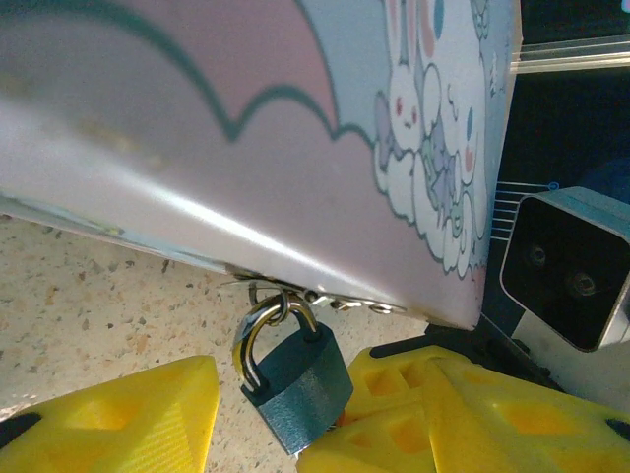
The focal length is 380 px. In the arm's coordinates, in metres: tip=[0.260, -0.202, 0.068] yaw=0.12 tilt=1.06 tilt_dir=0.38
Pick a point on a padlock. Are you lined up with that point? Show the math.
Padlock: pixel (298, 388)
Going straight down, the gripper lands at: (163, 320)
Offset right in the picture ≈ -0.007 m (measured in the arm's xy plane; from this camera angle, the point appears right of the landing spot)
Offset up in the picture ≈ 0.001 m
Picture right, in the arm's axes = (cos(yaw), sin(yaw)) = (cos(0.12), sin(0.12)) = (0.993, 0.120)
Picture up, in the arm's axes = (-sin(yaw), cos(yaw)) = (-0.120, 0.993)
Move = offset right × picture right + offset up × picture up = -0.007 × (0.993, 0.120) + 0.001 × (-0.120, 0.993) = (-0.007, 0.000) m
Goal = tip + move = (0.260, -0.202) + (-0.007, 0.000) = (0.253, -0.202) m
Distance to move = √((-0.007)² + 0.000²) = 0.007 m
Lined up (within 0.02 m)? 0.007 < 0.02, so yes
